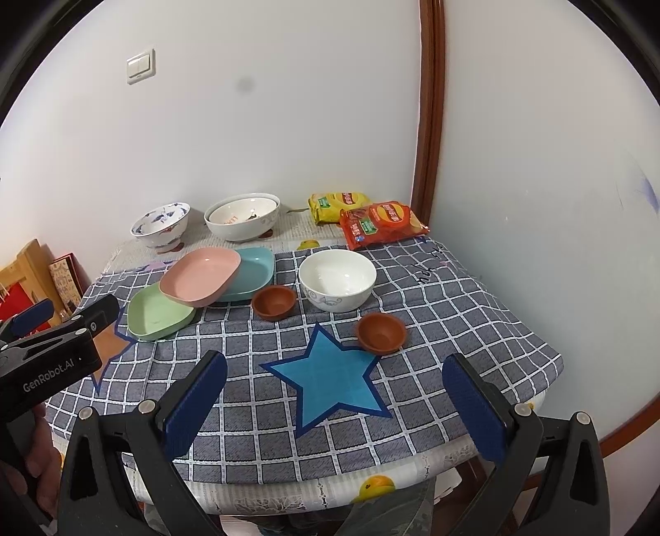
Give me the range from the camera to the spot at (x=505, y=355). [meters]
Around 0.316 m.
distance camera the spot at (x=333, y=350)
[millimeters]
Depth: 348 mm.
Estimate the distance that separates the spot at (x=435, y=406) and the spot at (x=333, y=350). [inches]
It comes to 6.3 in.
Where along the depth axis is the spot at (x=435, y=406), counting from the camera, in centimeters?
Depth: 27.2 cm.
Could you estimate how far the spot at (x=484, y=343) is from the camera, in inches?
It's 13.3 in away.
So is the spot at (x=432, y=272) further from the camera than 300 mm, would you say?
yes
